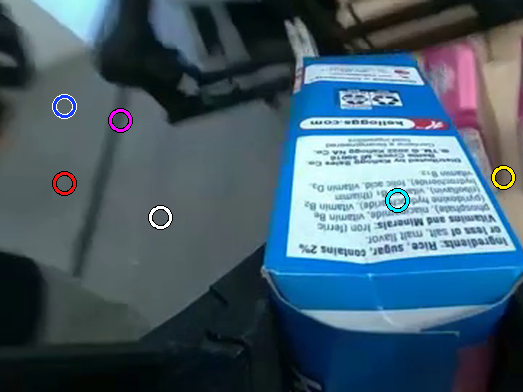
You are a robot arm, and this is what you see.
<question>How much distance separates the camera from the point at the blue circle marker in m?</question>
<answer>2.80 m.</answer>
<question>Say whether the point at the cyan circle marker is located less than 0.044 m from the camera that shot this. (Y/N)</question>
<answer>N.</answer>
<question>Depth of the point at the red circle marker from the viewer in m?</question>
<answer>2.44 m.</answer>
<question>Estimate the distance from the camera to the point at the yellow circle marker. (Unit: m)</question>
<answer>0.40 m.</answer>
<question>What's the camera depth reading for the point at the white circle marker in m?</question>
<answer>1.95 m.</answer>
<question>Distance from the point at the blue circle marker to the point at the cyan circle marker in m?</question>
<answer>2.97 m.</answer>
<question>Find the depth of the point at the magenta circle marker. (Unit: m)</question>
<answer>2.42 m.</answer>
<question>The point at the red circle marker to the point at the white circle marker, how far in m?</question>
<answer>0.75 m.</answer>
